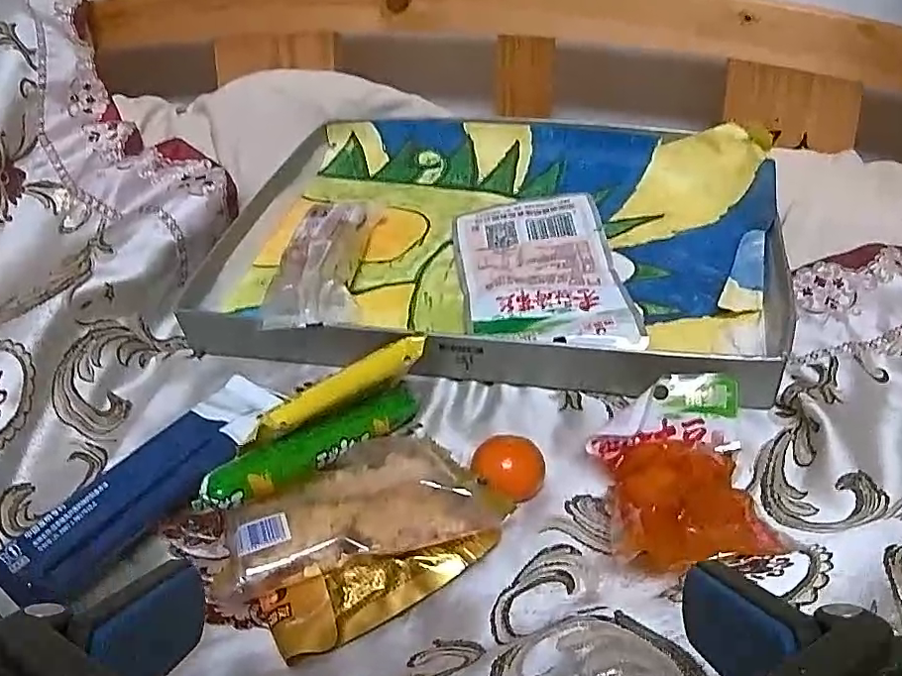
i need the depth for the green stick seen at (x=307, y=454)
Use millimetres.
326
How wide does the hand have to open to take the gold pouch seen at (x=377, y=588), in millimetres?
27
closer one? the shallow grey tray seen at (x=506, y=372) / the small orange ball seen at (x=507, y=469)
small orange ball
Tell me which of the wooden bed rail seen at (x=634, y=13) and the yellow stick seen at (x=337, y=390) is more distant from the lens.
wooden bed rail
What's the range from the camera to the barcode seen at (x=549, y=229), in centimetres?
48.3
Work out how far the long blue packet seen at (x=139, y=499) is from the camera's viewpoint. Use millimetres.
308
